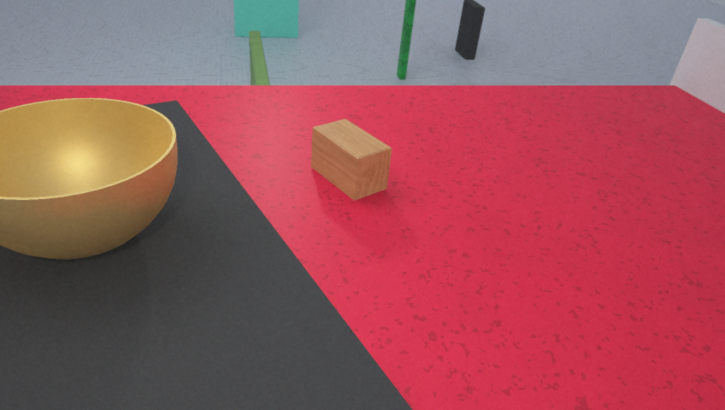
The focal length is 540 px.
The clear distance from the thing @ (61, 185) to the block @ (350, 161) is 6.1 in.
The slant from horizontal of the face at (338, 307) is 1 deg.
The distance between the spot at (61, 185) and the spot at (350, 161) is 10.8 in.
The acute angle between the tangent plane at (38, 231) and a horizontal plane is 78 deg.
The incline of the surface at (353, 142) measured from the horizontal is 0 deg.
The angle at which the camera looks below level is 34 deg.
